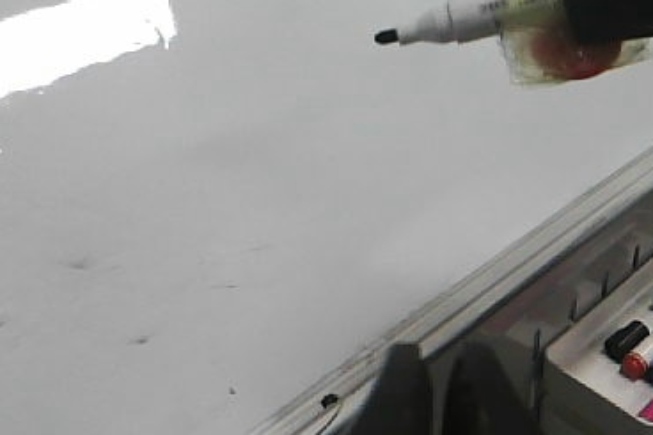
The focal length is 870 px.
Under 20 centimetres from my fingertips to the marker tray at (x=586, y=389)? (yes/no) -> no
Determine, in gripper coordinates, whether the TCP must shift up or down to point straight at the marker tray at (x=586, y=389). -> down
